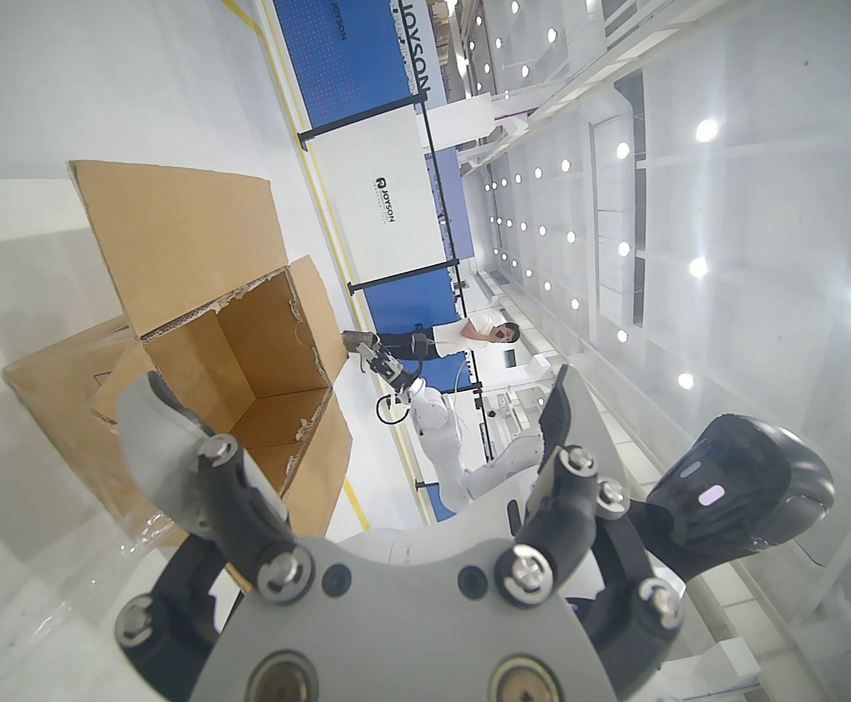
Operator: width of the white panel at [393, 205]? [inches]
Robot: 36.4
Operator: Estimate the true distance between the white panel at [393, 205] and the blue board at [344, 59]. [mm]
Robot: 1150
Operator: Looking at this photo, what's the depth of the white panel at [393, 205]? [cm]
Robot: 286.3
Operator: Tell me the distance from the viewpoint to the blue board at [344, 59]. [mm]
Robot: 2402
